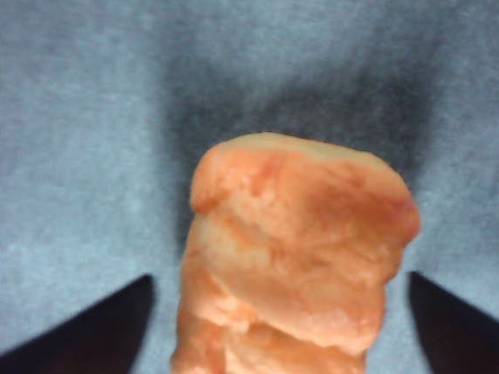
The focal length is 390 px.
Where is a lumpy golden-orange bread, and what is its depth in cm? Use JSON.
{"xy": [304, 225], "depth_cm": 8.4}
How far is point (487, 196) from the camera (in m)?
0.123
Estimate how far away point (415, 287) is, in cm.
11.3
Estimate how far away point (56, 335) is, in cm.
8.5
